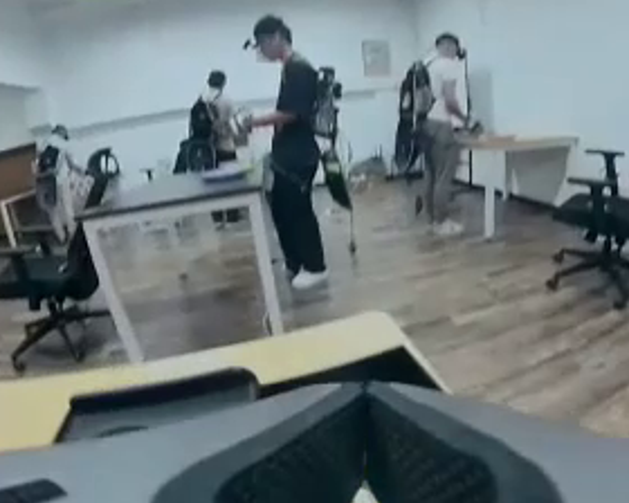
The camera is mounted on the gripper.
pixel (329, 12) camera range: 415 centimeters
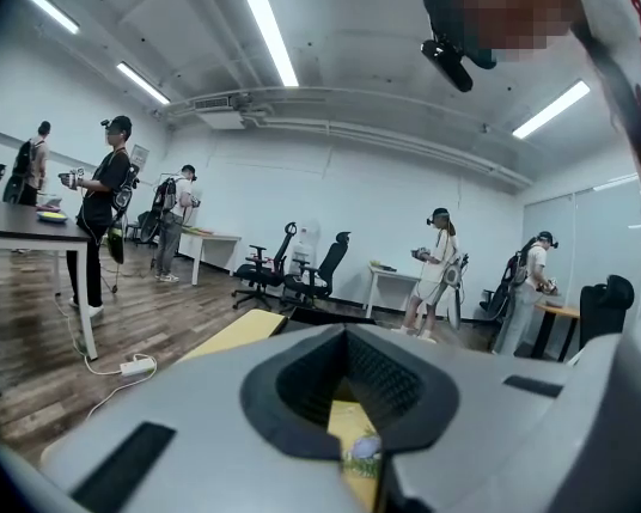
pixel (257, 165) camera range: 301 centimeters
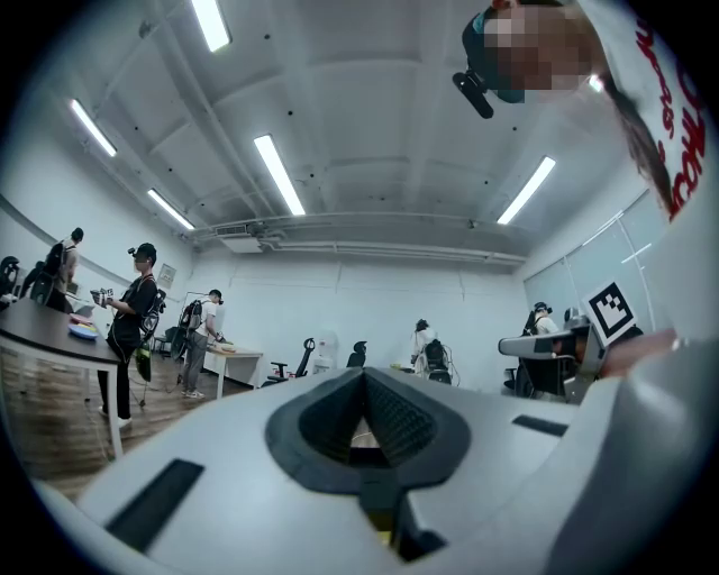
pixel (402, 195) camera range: 283 centimeters
